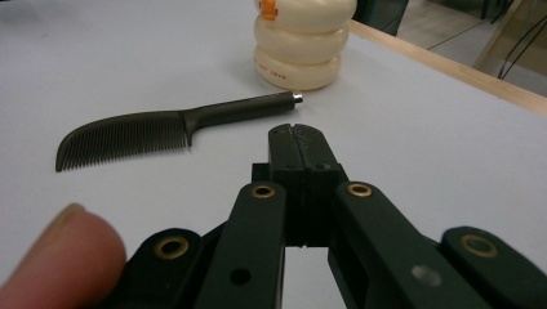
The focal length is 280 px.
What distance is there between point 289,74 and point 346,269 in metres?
0.249

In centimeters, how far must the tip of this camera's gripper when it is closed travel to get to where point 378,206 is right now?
4.7

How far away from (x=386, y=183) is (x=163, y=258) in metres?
0.209

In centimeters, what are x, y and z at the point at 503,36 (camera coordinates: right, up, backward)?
(101.3, 51.7, -122.2)

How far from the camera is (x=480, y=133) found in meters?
0.285

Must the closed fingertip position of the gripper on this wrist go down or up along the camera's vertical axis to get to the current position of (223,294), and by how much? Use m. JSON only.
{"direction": "down", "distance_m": 0.017}

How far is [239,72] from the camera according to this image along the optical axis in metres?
0.336

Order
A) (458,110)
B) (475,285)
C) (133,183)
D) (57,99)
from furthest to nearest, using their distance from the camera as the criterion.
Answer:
(458,110) > (57,99) > (133,183) > (475,285)

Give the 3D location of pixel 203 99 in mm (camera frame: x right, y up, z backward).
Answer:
(-73, 57, -294)

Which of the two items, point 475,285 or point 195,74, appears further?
point 195,74

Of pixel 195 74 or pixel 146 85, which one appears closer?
pixel 146 85

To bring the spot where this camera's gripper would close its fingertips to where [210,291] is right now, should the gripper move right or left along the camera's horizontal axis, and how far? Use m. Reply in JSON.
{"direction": "left", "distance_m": 0.019}

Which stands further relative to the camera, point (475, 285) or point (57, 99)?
point (57, 99)

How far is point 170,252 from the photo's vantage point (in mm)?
60

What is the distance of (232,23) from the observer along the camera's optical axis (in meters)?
0.434

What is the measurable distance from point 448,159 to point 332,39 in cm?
15.8

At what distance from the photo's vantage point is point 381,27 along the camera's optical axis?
5.917 ft

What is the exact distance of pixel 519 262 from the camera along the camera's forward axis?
5.4 centimetres

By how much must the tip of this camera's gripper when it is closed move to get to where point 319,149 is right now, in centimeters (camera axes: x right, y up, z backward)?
(0.6, 0.8, 1.9)

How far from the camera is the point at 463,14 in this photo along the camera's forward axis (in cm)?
278.3

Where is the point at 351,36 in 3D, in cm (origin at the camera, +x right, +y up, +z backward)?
(12.1, 18.1, -43.0)

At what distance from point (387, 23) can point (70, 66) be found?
6.524 feet

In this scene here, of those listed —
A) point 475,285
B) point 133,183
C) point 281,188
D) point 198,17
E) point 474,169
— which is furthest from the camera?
point 198,17

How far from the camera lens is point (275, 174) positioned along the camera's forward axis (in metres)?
0.082

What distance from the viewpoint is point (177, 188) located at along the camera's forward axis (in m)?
0.214

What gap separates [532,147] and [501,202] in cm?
9.8

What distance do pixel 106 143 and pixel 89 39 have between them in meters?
0.224
